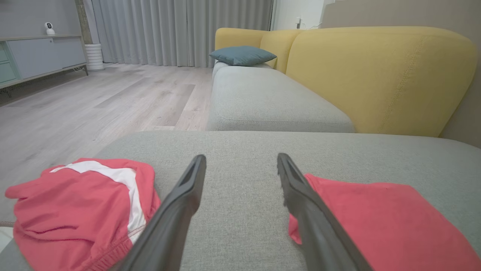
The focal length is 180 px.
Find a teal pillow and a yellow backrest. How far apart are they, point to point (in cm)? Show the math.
Teal pillow: at (238, 55), depth ≈ 159.3 cm
Yellow backrest: at (391, 72), depth ≈ 60.1 cm
Gap in the image plane ≈ 74.9 cm
Depth gap = 159.3 - 60.1 = 99.2 cm
Total distance = √(gap in the image plane² + depth gap²) = √(74.9² + 99.2²) = 124.3 cm
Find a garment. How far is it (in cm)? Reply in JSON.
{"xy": [85, 208], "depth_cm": 22.3}
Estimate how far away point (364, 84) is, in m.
0.711
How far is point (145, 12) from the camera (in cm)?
301.5
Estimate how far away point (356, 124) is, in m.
0.747
